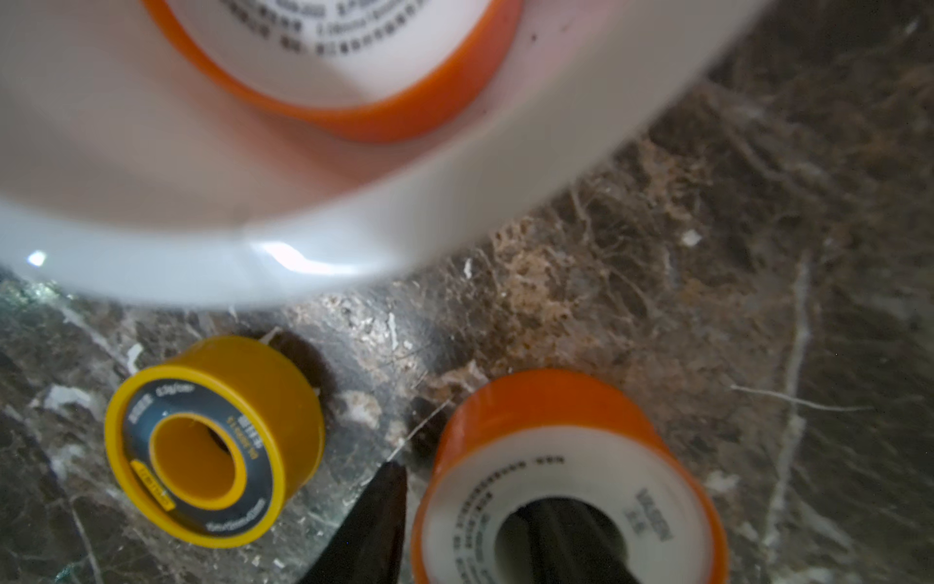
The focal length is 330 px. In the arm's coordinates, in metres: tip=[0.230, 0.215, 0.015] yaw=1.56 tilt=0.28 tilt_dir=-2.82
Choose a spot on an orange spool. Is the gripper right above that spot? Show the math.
Orange spool: pixel (556, 436)
Spot straight below the gripper: (467, 476)
Gap right in the image: about 0.021 m
Gap up in the image: about 0.026 m
Image right, in the arm's axes = (cos(yaw), sin(yaw)) = (cos(1.56), sin(1.56)) = (0.011, 1.000)
Image up, in the arm's axes = (-sin(yaw), cos(yaw)) = (-1.000, 0.011)
Move = gap right * image right + gap up * image up = 0.021 * (0.011, 1.000) + 0.026 * (-1.000, 0.011) = (-0.026, 0.021) m
Target = tip + move = (0.230, 0.215) + (-0.026, 0.021) = (0.204, 0.236) m
Length of the move = sqrt((-0.026)^2 + 0.021^2) = 0.033 m
Lined up (within 0.02 m)? 0.033 >= 0.02, so no
